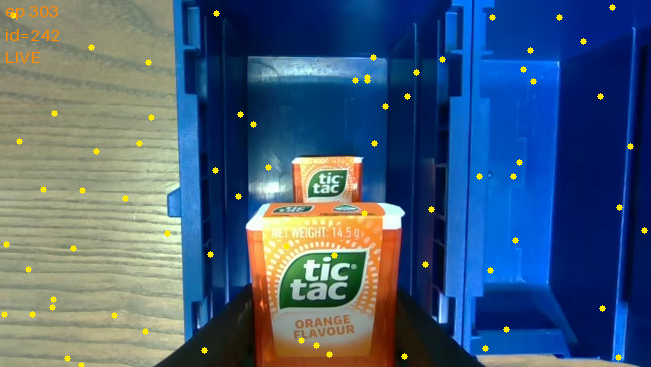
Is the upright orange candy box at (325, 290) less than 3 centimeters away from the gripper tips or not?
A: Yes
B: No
A
